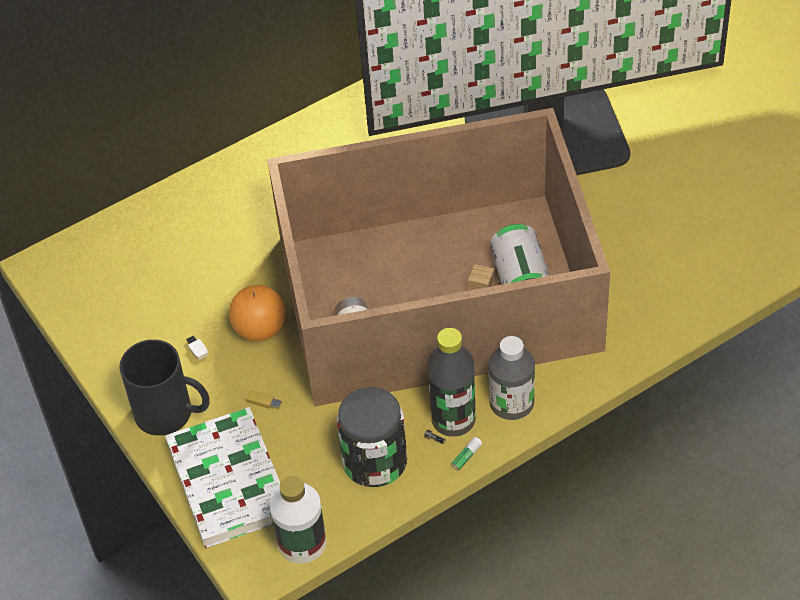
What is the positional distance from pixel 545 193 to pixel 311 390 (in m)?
0.482

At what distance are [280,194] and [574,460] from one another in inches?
44.41

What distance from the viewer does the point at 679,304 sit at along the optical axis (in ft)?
8.085

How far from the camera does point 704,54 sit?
259.9cm

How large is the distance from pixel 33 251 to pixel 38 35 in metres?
0.374

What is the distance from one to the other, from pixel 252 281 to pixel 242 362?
0.464ft

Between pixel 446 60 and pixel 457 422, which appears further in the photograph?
pixel 446 60

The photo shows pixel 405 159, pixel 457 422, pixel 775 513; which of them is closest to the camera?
pixel 457 422

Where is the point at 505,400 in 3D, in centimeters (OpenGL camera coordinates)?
(13.7, -13.1, -232.7)

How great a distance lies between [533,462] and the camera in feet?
10.897

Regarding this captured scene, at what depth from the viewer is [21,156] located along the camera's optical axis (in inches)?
96.97

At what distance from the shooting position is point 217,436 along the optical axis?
2.342 m

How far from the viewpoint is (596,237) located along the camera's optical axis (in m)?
2.325

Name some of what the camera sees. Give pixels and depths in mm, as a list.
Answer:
- jar [372,437]: 2218 mm
- USB stick [197,347]: 2450 mm

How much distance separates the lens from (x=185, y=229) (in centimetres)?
259.5

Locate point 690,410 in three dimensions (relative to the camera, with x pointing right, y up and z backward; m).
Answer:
(0.547, -0.208, -3.375)

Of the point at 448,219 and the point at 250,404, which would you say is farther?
the point at 448,219

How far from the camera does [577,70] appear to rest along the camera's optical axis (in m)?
2.566
